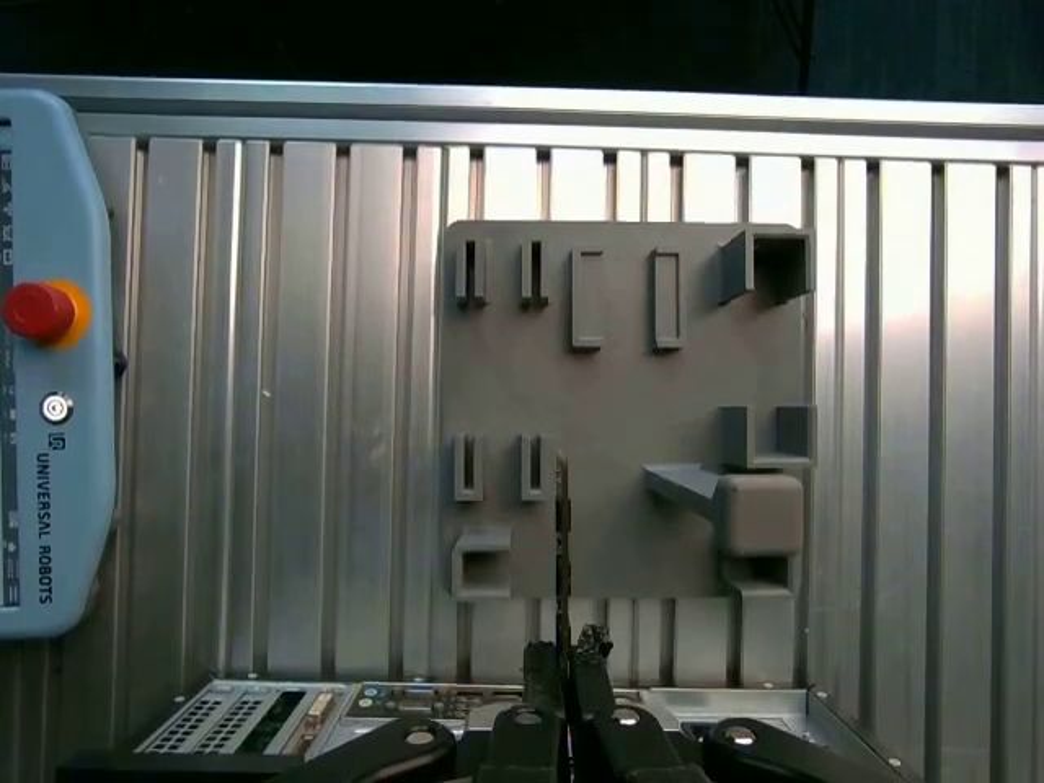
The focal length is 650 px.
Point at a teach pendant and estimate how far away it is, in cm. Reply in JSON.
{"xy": [49, 376], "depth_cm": 33.4}
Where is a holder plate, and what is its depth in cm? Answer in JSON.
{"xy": [620, 410], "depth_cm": 36.9}
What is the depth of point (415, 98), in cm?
37.4
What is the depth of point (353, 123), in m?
0.38
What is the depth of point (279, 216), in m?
0.38
